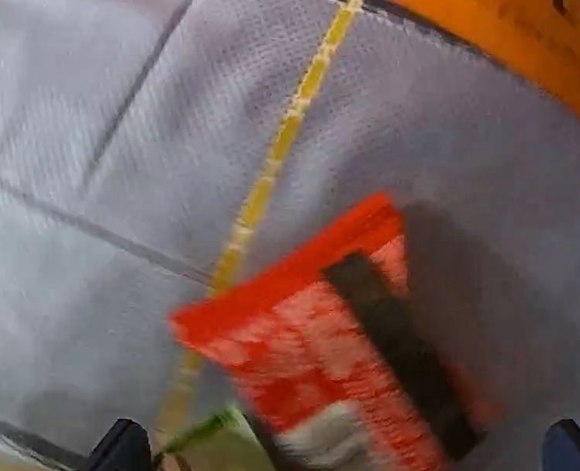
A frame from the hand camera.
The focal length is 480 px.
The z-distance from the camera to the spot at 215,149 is 12.2 cm.
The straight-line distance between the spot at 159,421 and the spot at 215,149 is 7.1 cm.
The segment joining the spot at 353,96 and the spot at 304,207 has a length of 3.4 cm.
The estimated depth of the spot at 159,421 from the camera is 11.2 cm.
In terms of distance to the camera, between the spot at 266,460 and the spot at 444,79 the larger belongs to the spot at 444,79.
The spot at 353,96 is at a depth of 12.6 cm.
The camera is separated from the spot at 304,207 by 12.1 cm.
